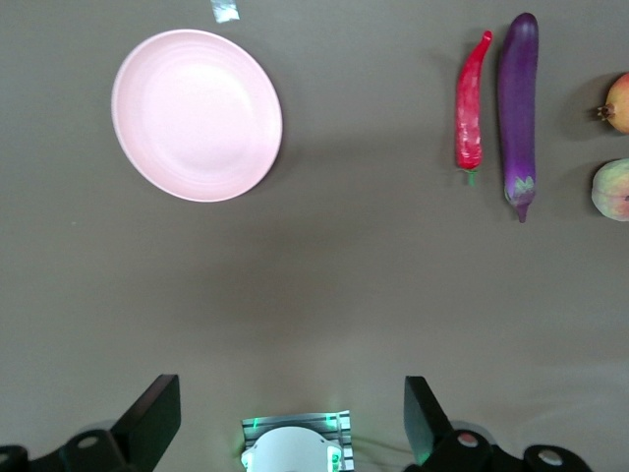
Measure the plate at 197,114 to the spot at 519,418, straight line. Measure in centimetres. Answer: 74.2 centimetres.
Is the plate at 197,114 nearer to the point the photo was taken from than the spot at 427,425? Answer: No.
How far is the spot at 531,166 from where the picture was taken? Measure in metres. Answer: 0.482 metres.
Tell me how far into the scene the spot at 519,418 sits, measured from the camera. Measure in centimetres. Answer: 69.1 centimetres.
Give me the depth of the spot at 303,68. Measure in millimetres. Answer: 454 millimetres.
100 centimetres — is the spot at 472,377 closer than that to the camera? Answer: Yes.
